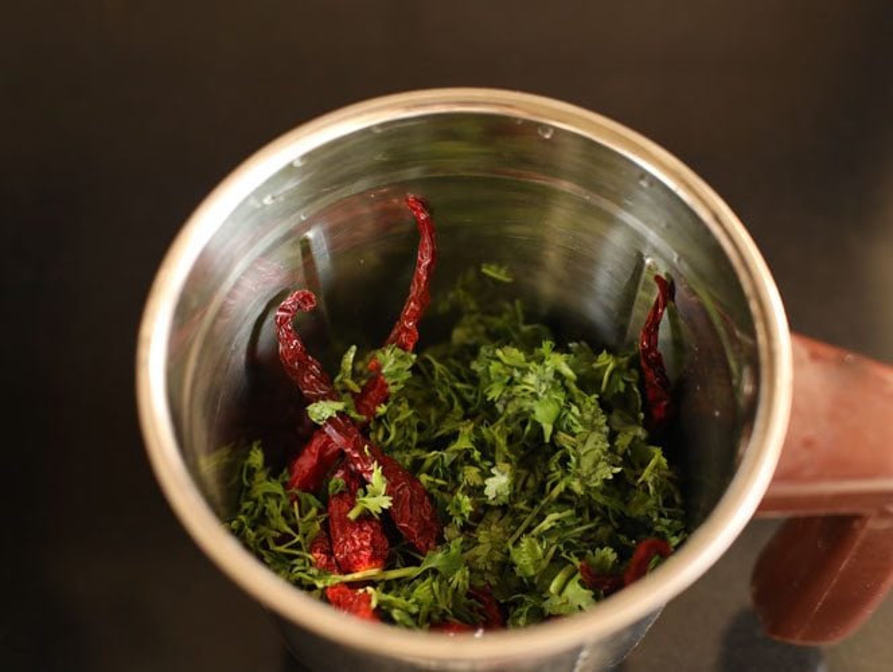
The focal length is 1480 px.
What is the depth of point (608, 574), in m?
0.273
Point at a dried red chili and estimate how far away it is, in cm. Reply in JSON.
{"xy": [377, 385], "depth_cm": 29.2}
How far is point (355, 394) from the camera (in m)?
0.296
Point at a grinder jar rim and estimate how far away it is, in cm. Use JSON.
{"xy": [545, 632], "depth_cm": 22.4}
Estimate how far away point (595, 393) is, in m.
0.298
